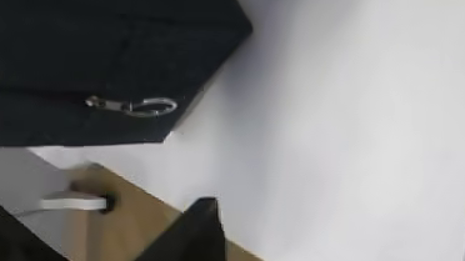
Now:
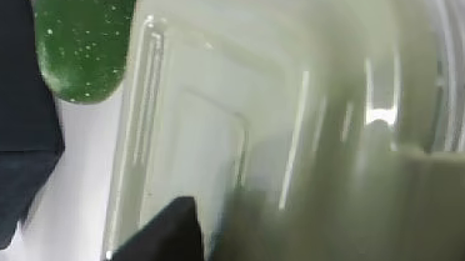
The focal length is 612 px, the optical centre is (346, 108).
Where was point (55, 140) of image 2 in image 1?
[245, 21]
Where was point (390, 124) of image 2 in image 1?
out of view
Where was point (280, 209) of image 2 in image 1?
out of view
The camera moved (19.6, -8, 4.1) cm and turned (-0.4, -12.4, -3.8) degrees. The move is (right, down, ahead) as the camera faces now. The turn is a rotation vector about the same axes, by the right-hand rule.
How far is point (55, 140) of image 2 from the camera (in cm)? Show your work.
In image 1: (245, 21)
Lens distortion: small
Corrected for the turn = (245, 21) rotated by (0.4, 12.4, 3.8) degrees = (384, 16)
Shift in x = 384 − 55 = 329 px
Pixels from centre = 384 − 346 = 38 px
Depth = (focal length × move right − pixels from centre × move ahead) / shift = (612 × 19.6 − 38 × 4.1) / 329 = (11995.2 − 155.8) / 329 = 11839.4 / 329 = 36.0 cm
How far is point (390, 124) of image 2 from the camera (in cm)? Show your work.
In image 1: out of view, so can't triangulate
Depth by eye ≈ 8.7 cm
